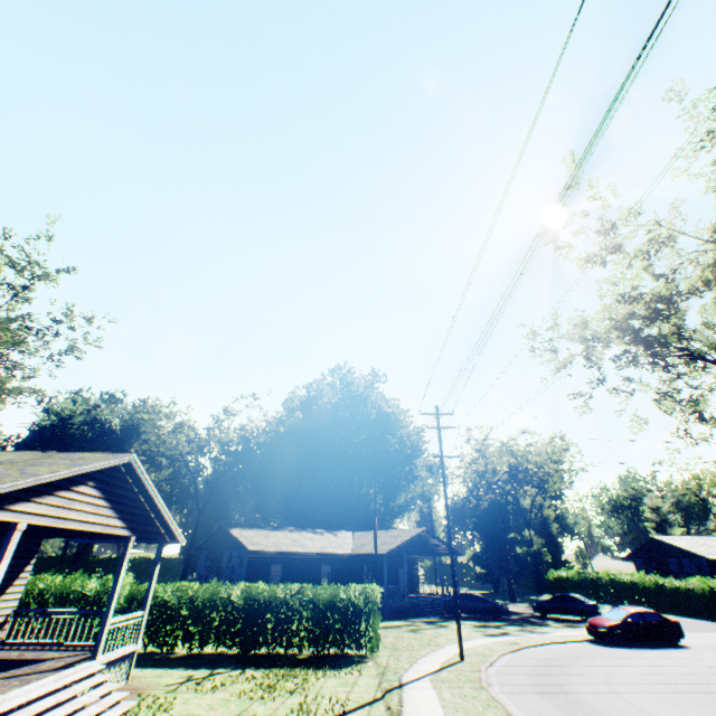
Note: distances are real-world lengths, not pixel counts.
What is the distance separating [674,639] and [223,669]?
2374 cm

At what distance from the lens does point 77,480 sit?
9.98 m

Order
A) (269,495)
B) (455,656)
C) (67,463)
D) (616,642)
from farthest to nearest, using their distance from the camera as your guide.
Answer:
(269,495) > (616,642) > (455,656) > (67,463)

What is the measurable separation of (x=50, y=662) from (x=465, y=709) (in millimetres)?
12514

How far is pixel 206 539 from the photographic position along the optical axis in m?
34.1

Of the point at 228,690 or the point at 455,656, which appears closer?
the point at 228,690

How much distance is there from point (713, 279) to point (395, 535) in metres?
30.1

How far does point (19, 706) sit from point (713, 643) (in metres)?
31.2

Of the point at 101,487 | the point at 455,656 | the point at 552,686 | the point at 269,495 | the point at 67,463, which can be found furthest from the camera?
the point at 269,495

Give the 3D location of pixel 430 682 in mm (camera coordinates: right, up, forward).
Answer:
(2548, -11475, 12641)

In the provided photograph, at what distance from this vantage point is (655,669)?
15.0m

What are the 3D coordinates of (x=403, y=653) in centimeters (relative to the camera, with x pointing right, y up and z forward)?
(209, -1366, 1653)

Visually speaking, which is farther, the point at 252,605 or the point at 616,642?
the point at 616,642

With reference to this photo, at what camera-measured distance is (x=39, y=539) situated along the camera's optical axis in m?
14.6

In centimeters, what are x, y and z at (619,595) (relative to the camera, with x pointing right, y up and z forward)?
(2935, -2671, 4022)

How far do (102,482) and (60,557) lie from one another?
220 ft

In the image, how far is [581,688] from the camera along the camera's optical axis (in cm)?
1256

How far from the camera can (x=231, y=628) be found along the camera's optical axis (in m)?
16.5

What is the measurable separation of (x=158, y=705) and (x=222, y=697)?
1.84 m

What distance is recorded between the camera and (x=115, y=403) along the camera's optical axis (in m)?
56.7

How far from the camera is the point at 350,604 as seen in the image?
17.0 meters

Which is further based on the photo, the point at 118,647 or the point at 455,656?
the point at 455,656

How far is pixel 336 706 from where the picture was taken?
1075cm
